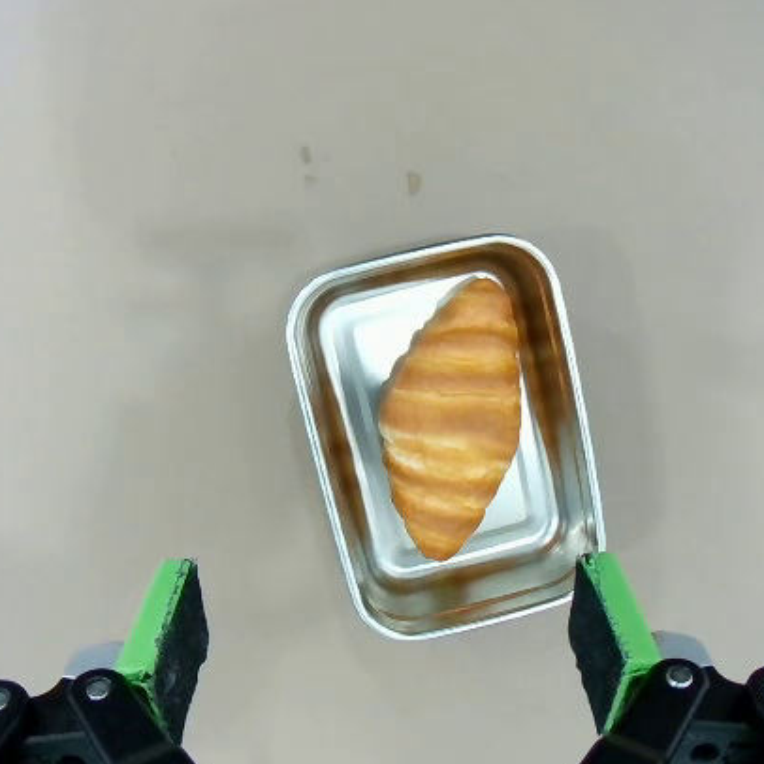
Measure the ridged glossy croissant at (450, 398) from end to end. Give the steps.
True size: about 13.2 cm
Endpoints: (450, 298), (450, 556)
Apparent size = 556 - 298 = 258 px
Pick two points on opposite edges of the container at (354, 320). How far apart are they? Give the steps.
True size: about 20.3 cm
Endpoints: (407, 253), (496, 621)
Apparent size = sqrt((496 - 407)^2 + (621 - 253)^2) = 379 px
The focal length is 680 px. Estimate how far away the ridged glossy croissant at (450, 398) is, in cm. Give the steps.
Distance from the camera = focal length * true size / apparent size = 680 * 13.2 / 258 = 34.8 cm
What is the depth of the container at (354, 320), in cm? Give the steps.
Distance from the camera = focal length * true size / apparent size = 680 * 20.3 / 379 = 36.4 cm
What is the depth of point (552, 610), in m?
0.377
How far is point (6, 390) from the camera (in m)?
0.360
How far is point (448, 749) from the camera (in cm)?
39.1
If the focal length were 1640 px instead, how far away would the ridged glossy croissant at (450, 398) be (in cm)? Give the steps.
Distance from the camera = focal length * true size / apparent size = 1640 * 13.2 / 258 = 83.9 cm
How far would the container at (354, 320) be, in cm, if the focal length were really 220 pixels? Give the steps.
Distance from the camera = focal length * true size / apparent size = 220 * 20.3 / 379 = 11.8 cm
